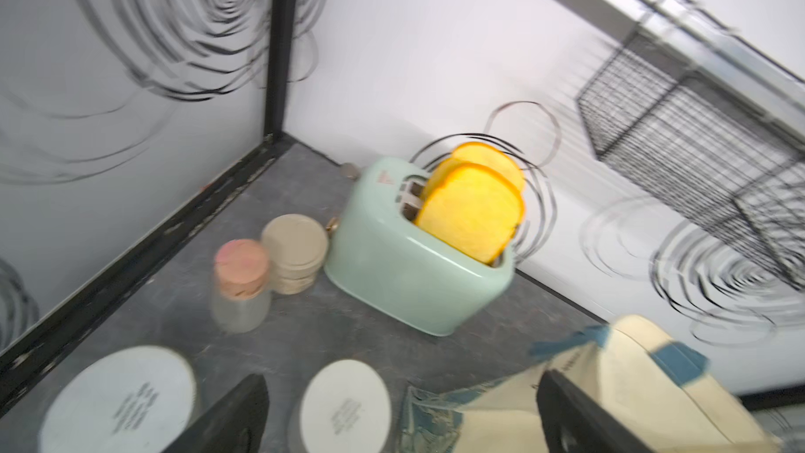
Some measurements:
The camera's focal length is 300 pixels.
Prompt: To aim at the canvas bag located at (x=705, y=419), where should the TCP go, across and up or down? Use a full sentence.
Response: The horizontal and vertical correction to target the canvas bag located at (x=705, y=419) is 31.9 centimeters right and 22.8 centimeters down.

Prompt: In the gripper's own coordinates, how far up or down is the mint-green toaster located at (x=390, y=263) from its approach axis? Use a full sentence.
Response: For the arm to point straight at the mint-green toaster located at (x=390, y=263), its up/down shift in the gripper's own frame is 11.7 centimeters down.

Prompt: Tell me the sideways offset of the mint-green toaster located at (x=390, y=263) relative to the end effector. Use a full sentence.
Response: The side offset from the fingertips to the mint-green toaster located at (x=390, y=263) works out to 1.2 centimeters left.

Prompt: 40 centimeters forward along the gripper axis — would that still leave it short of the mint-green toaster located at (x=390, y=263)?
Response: No

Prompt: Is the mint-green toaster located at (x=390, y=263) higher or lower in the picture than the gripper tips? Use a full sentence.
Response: In the picture, the mint-green toaster located at (x=390, y=263) appears higher than the gripper tips.

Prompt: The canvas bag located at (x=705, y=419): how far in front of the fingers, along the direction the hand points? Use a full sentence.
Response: The approach depth from the fingertips to the canvas bag located at (x=705, y=419) is about 12.5 centimeters.

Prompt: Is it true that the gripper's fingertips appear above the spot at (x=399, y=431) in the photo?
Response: Yes.

